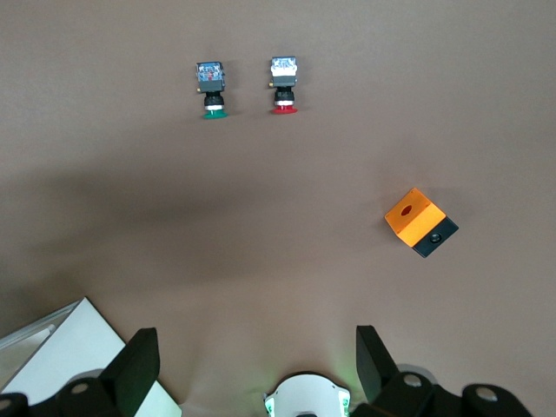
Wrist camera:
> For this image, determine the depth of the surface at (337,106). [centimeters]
51.7 cm.
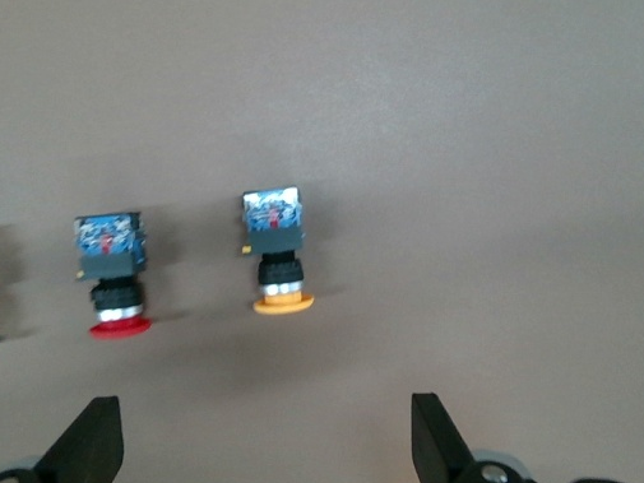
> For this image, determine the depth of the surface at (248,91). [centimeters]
31.9 cm.
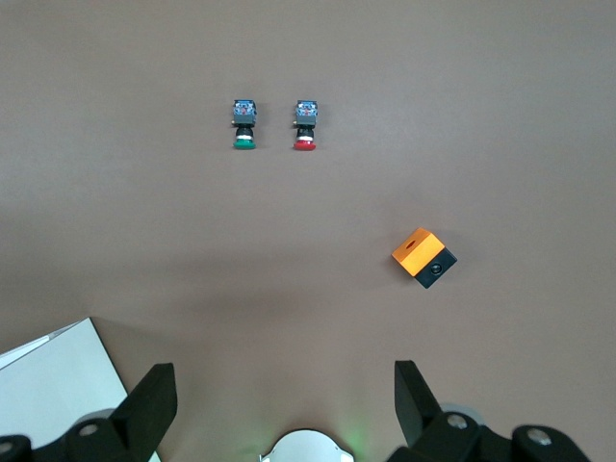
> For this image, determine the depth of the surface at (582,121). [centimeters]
64.7 cm.
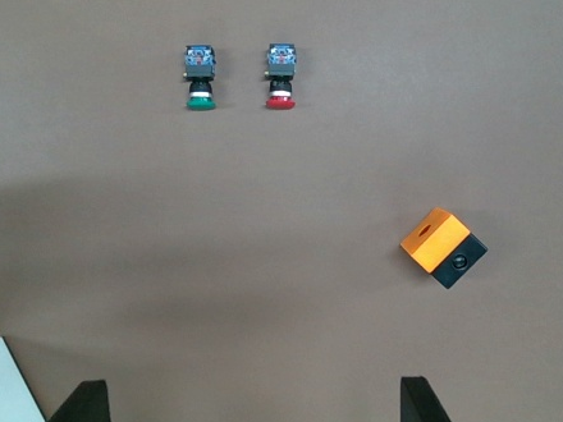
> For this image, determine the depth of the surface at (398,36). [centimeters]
64.6 cm.
